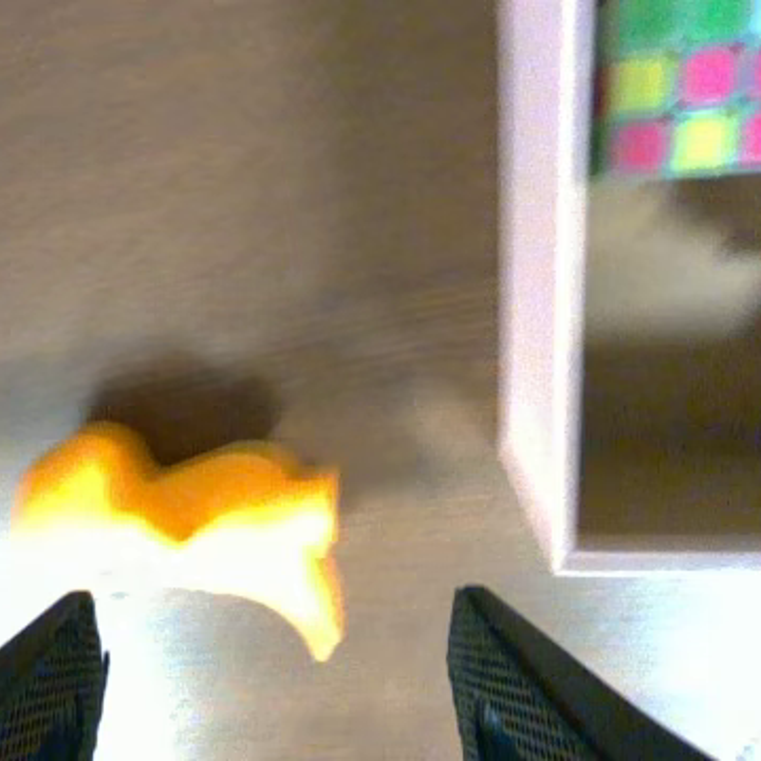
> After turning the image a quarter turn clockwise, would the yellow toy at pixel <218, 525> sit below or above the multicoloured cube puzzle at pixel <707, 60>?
above
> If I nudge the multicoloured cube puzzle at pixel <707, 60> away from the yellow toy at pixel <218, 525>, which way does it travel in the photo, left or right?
right
